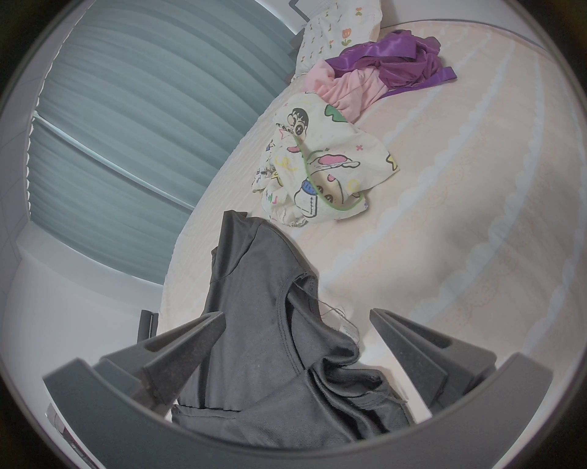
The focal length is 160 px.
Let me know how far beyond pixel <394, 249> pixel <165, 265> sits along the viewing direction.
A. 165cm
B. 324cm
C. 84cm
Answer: A
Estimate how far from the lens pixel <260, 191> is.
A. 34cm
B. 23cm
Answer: A
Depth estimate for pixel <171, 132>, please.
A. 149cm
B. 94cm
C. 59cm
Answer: B
